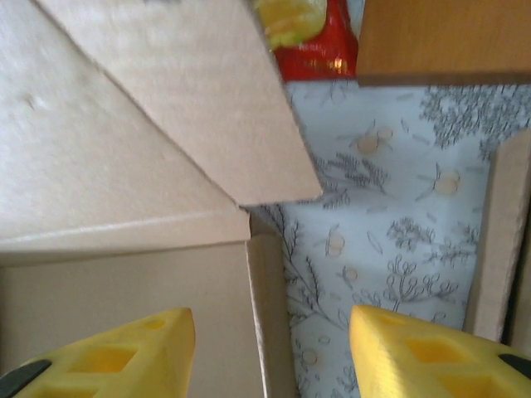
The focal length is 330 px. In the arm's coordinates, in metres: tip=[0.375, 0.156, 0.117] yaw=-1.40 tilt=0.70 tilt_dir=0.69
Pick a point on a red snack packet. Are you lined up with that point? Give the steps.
Red snack packet: at (327, 57)
Going straight down, the gripper lands at: (339, 284)
Error right in the image ≈ 0.004 m
Error up in the image ≈ 0.130 m
Image right, in the arm's axes = (cos(yaw), sin(yaw)) = (cos(-1.40), sin(-1.40)) = (0.170, -0.985)
Image up, in the arm's axes = (-sin(yaw), cos(yaw)) = (0.985, 0.170)
Move = error right * image right + error up * image up = 0.004 * (0.170, -0.985) + 0.130 * (0.985, 0.170) = (0.129, 0.018) m
New position = tip + move = (0.375, 0.156) + (0.129, 0.018) = (0.504, 0.174) m
Distance to move = sqrt(0.129^2 + 0.018^2) = 0.130 m
Lined up (within 0.02 m)? 0.130 >= 0.02, so no
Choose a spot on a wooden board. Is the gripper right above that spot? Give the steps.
Wooden board: at (416, 41)
Going straight down, the gripper lands at: (339, 284)
Error right in the image ≈ 0.051 m
Error up in the image ≈ 0.127 m
Image right, in the arm's axes = (cos(yaw), sin(yaw)) = (cos(-1.40), sin(-1.40)) = (0.170, -0.985)
Image up, in the arm's axes = (-sin(yaw), cos(yaw)) = (0.985, 0.170)
Move = error right * image right + error up * image up = 0.051 * (0.170, -0.985) + 0.127 * (0.985, 0.170) = (0.134, -0.029) m
New position = tip + move = (0.375, 0.156) + (0.134, -0.029) = (0.509, 0.127) m
Distance to move = sqrt(0.134^2 + (-0.029)^2) = 0.137 m
Lined up (within 0.02 m)? 0.137 >= 0.02, so no
